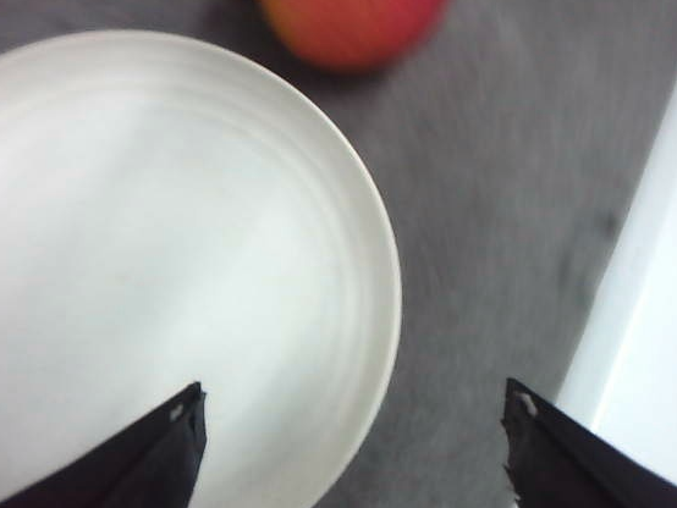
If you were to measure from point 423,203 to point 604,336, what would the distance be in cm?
9.6

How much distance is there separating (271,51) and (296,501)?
0.19 meters

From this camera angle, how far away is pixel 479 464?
221 millimetres

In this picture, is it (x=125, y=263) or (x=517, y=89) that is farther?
(x=517, y=89)

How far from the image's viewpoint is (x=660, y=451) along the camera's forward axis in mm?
221

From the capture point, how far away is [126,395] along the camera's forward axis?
0.22 metres

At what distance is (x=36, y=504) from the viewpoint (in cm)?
7.8

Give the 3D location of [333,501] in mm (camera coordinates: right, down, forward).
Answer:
(-2, 96, 214)

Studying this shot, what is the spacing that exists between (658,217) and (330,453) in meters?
0.18

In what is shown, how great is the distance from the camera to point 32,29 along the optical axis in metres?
0.26

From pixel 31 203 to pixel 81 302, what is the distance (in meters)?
0.05

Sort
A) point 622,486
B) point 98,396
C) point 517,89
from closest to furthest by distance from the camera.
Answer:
point 622,486
point 98,396
point 517,89

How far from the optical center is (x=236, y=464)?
21.4 centimetres

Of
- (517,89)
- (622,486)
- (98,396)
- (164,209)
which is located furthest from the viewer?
(517,89)

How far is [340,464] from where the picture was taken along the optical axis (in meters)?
0.20

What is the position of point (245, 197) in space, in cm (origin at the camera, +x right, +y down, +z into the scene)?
(-4.0, -2.5, 24.2)

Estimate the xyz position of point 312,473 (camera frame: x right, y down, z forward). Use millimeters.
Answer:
(-10, 81, 205)

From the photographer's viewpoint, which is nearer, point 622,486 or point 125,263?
point 622,486

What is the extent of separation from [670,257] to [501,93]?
10.6 centimetres

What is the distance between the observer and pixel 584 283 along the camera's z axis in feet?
0.78

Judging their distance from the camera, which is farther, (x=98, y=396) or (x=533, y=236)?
(x=533, y=236)

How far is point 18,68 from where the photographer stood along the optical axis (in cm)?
22.5

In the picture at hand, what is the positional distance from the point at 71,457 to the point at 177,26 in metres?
0.19
